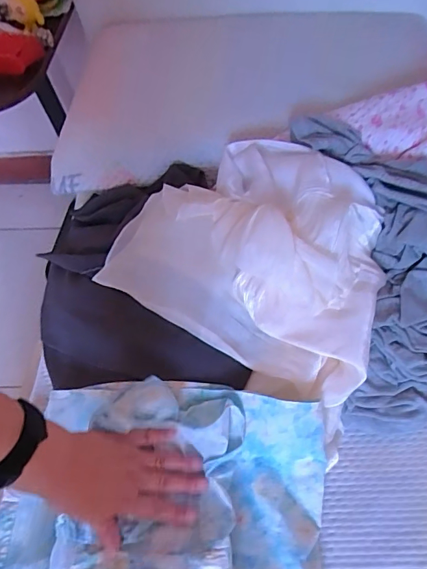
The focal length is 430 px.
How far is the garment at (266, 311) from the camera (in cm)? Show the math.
Edge pixels: (146, 204), (365, 378)
True size ~ 37.5 cm
Size in the image = sqrt((365 - 146)**2 + (378 - 204)**2) = 280 px
Depth = focal length * true size / size in the image = 430 * 37.5 / 280 = 57.6 cm
